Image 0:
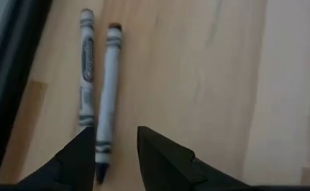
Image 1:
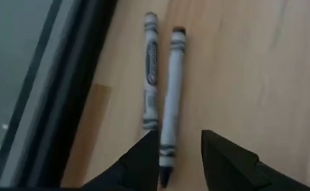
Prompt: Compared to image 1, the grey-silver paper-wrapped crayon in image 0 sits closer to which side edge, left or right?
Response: left

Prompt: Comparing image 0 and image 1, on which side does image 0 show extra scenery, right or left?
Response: right

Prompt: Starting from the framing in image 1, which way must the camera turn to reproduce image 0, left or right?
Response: right

